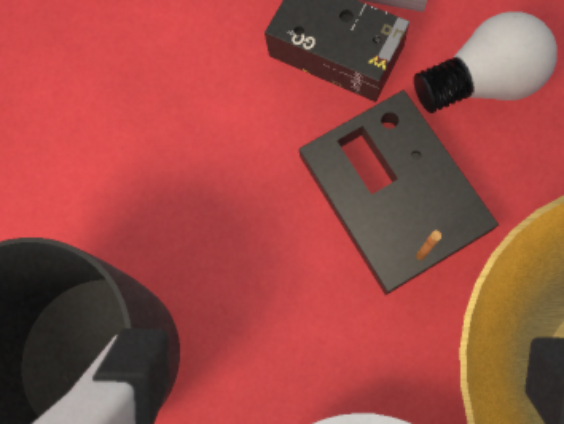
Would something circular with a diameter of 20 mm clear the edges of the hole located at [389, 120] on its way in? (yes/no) no
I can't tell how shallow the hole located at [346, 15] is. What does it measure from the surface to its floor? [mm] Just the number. 5
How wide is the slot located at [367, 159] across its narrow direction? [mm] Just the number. 18
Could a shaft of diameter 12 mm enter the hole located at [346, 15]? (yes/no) no
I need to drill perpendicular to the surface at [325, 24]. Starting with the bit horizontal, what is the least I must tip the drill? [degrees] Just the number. 90
